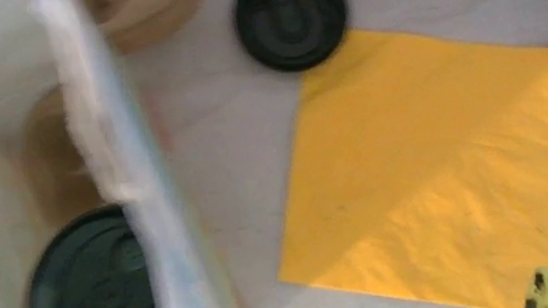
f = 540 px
Reading this photo left to right like a line of text, which comes first, the loose black lid or the takeout coffee? Answer in JSON. Answer: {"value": "the takeout coffee"}
To come at the takeout coffee from its side facing away from the gripper, should you approach it from its right or left, in the camera's view? Answer in JSON. Answer: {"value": "left"}
With the least rotation, the arm should get the yellow napkin at (433, 162) off the edge of the image. Should the camera yaw right or left? Answer in JSON. Answer: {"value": "left"}
